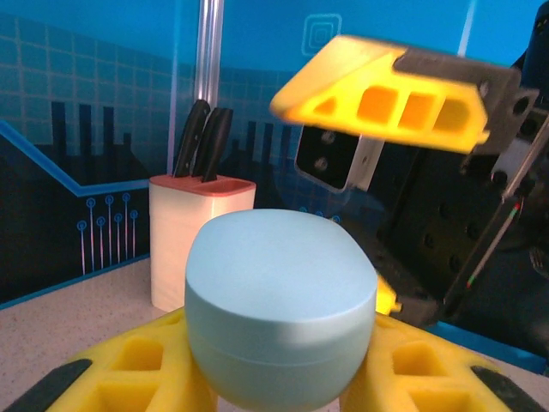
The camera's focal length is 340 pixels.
[request] Camera-to-spot at pixel 511,372 range? Use cm. Leave out the unit.
[reply] 47.1
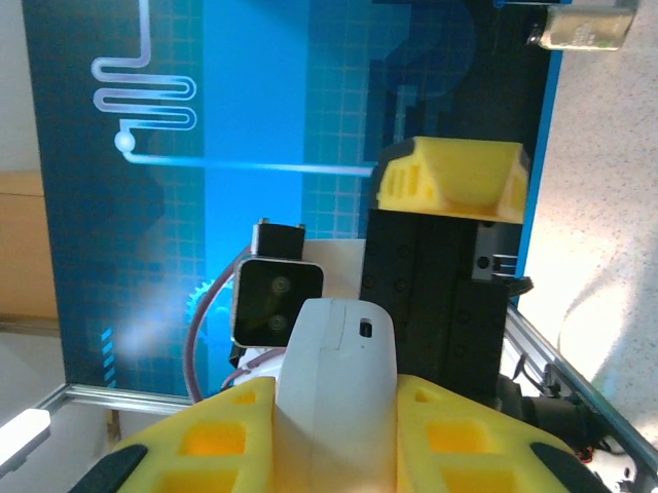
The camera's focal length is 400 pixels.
[request] Camera-to-spot at pixel 438,232 range? Use cm. Leave out the unit.
[reply] 17.7
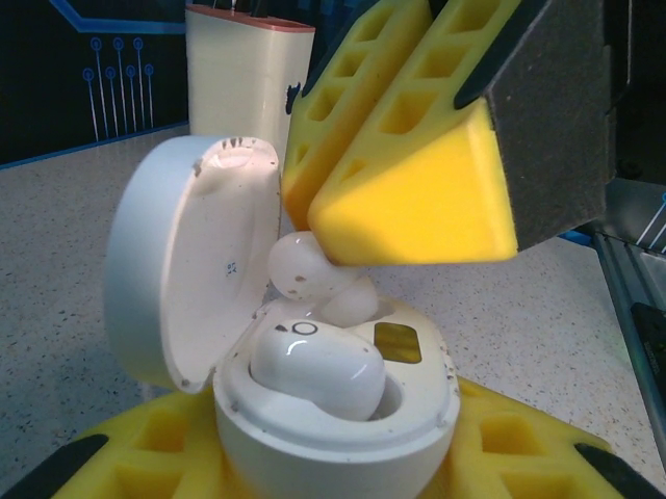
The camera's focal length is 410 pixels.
[request] Camera-to-spot at pixel 226,215 range? Use cm. Leave out the unit.
[reply] 6.6
